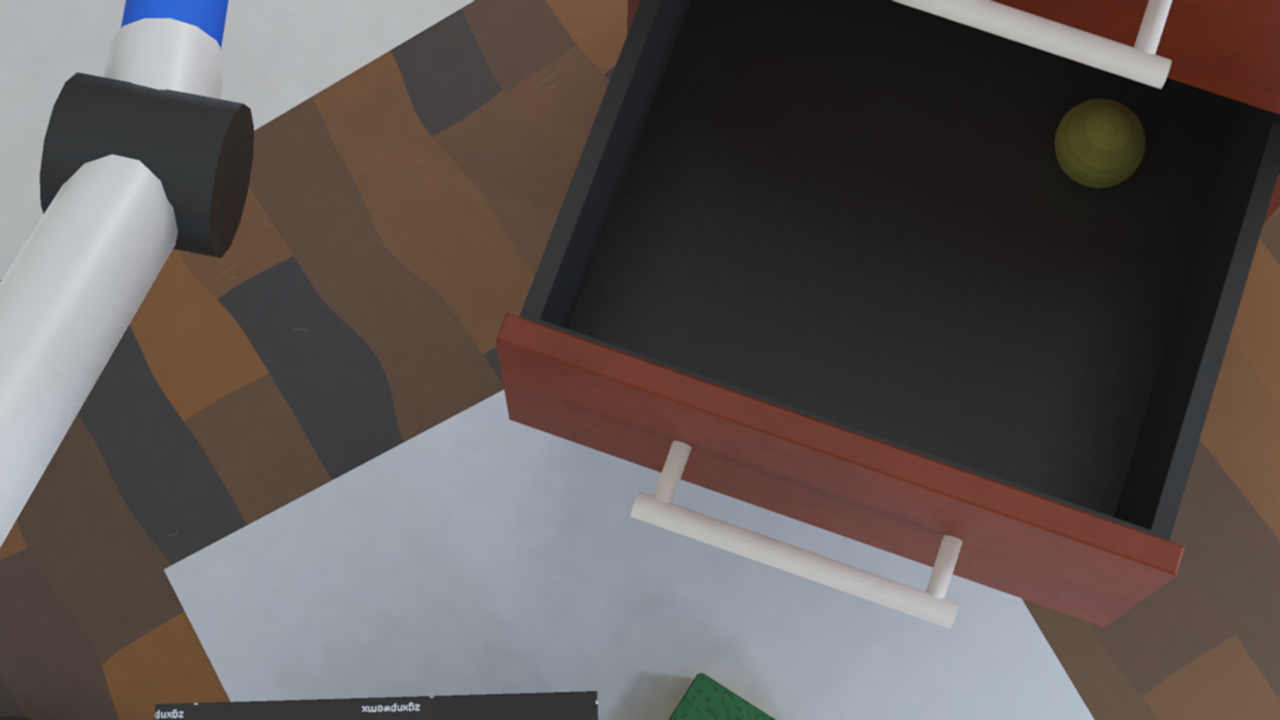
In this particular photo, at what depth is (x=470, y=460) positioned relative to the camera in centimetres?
131.3

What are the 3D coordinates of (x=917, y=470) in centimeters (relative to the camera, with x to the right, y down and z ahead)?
(10.6, 4.2, 87.3)

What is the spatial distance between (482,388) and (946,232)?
37.7cm

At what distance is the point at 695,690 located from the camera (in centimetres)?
125.3

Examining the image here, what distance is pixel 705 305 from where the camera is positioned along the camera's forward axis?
1024 millimetres

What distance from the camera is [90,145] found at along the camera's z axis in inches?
42.28

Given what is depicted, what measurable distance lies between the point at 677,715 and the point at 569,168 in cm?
33.3

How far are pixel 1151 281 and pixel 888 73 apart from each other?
153 mm

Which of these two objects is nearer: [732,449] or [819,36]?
[732,449]

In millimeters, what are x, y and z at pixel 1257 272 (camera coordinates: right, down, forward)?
(364, -52, 1350)

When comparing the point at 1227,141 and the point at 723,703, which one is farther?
the point at 723,703

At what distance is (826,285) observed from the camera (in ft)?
3.371

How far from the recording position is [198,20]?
1.141 meters

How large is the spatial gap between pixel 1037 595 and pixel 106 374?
59.8 cm

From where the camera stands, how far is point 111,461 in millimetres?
1310

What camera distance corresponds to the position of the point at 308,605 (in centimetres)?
129.0

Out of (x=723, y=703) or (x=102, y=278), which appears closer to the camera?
(x=102, y=278)
